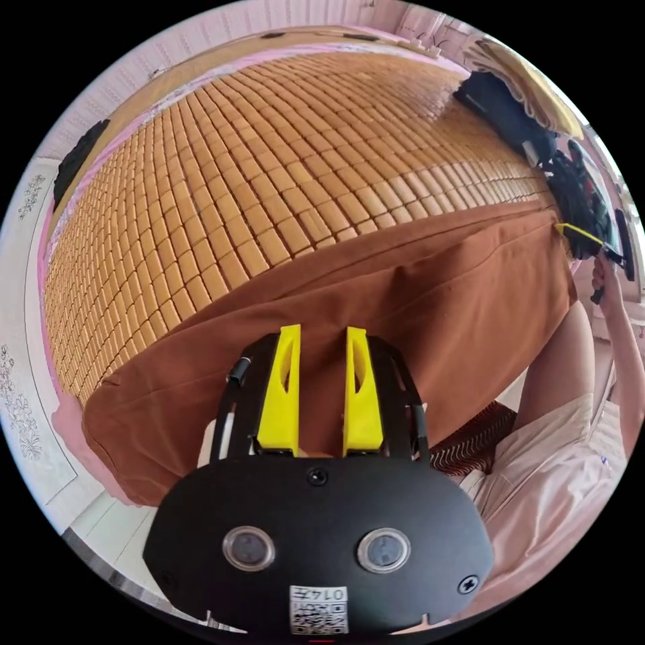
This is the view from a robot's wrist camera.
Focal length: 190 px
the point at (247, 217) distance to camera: 19 centimeters
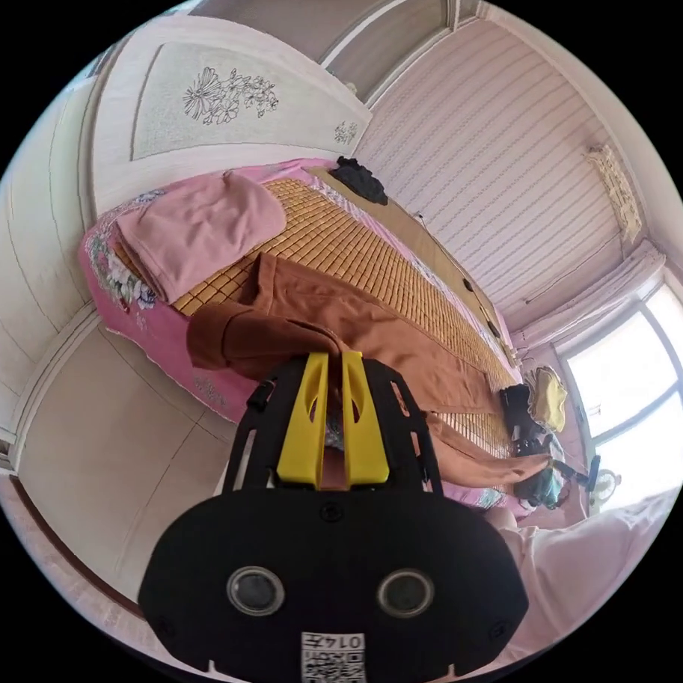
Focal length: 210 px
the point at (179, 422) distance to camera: 61 centimeters
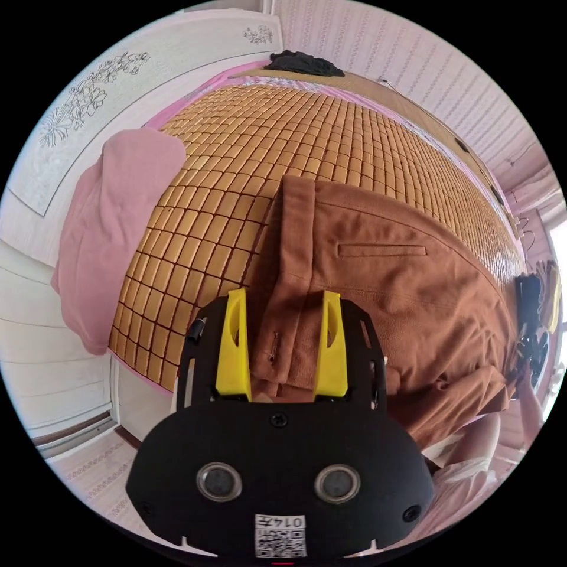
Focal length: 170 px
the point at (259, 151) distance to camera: 24 centimeters
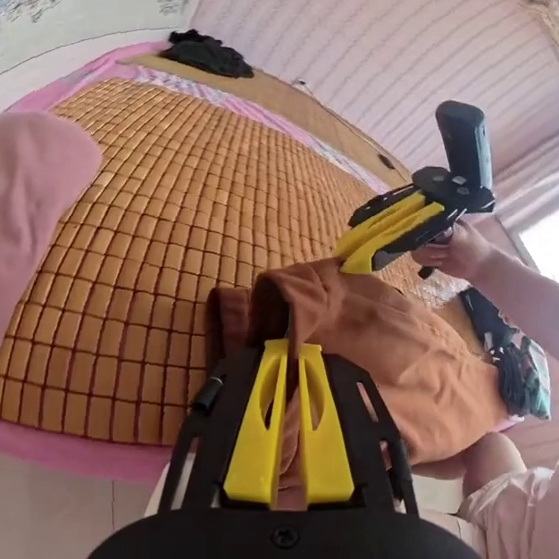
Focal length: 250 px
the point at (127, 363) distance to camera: 22 centimeters
